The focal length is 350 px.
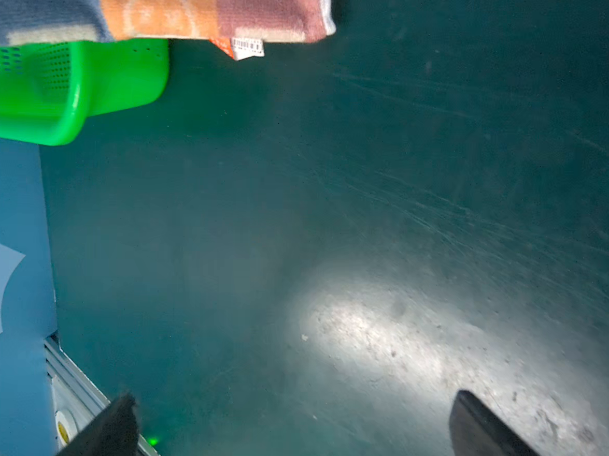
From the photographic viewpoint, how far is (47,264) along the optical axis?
60.0 cm

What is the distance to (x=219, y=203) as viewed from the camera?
0.984ft

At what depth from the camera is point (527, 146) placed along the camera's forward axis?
17.3 cm

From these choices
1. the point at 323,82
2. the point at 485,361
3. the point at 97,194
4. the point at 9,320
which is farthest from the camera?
the point at 9,320

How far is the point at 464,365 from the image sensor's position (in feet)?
0.687

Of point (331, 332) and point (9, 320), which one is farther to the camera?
point (9, 320)

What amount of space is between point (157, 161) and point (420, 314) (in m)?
0.274

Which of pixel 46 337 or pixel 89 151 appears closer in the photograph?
pixel 89 151

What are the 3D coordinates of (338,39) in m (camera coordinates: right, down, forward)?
(0.021, -0.109, 0.215)

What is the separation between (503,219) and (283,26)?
6.21 inches

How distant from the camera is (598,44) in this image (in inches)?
6.03

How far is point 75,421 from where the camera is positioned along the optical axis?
607 mm

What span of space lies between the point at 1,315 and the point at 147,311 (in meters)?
0.371

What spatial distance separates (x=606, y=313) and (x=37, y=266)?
0.739 m

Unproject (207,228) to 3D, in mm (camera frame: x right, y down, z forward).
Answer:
(-90, -1, 315)

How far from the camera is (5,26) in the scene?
0.528ft

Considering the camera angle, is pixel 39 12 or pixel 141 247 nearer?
pixel 39 12

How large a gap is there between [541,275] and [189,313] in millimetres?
298

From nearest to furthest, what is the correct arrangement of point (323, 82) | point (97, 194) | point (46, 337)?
point (323, 82)
point (97, 194)
point (46, 337)

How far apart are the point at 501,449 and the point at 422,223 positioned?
0.141 m

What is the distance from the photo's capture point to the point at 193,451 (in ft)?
1.306

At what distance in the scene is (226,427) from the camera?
35.3 cm

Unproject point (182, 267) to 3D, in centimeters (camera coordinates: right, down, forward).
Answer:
(-12.4, 3.7, 34.7)
